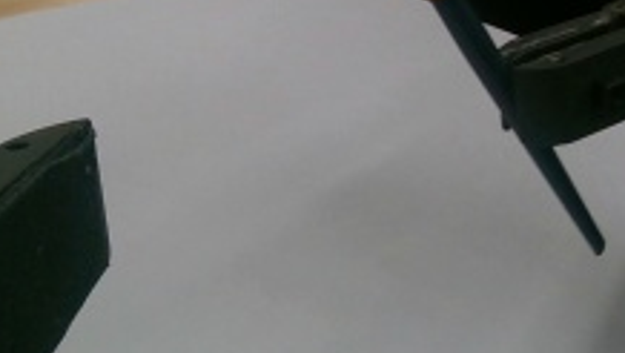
The brush at <457, 7> sits 14.8 centimeters from the camera.
The distance separating the brush at <457, 7> and the spot at pixel <480, 165> is roughly 21.2 centimeters.
The spot at pixel <110, 319> lies at roughly 23.1 centimeters from the camera.
The spot at pixel <273, 334> lies at roughly 23.6 centimeters from the camera.
